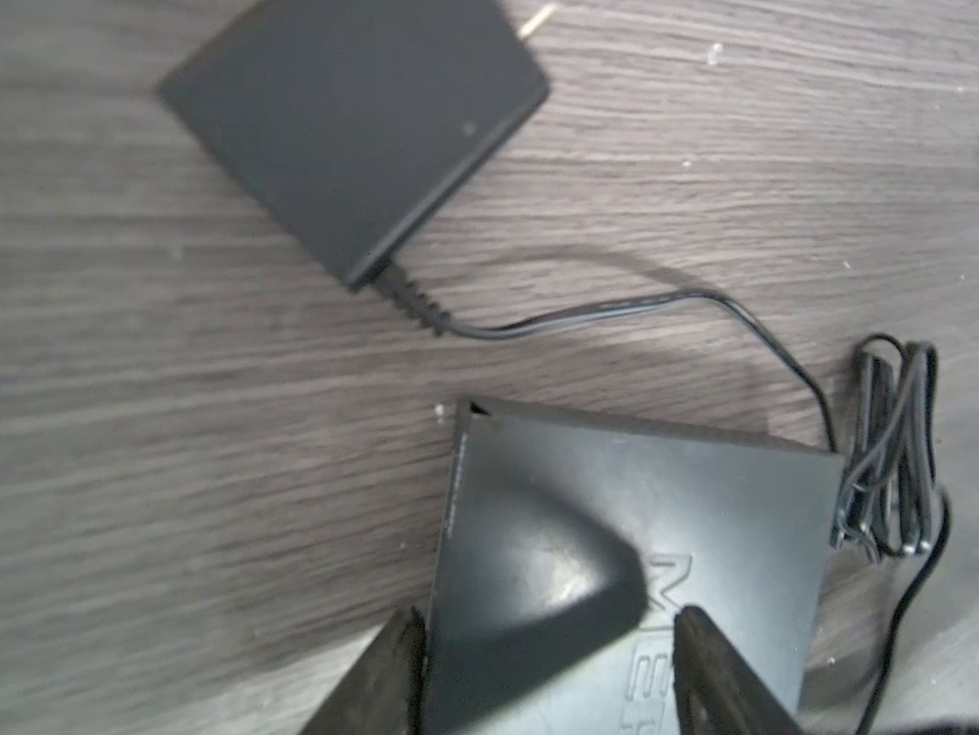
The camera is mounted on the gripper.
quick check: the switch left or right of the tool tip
Right
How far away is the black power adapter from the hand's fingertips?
Approx. 9.5 cm
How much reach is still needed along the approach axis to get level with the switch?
Approx. 0.9 cm
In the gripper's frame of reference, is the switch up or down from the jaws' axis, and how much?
Up by 1.4 cm
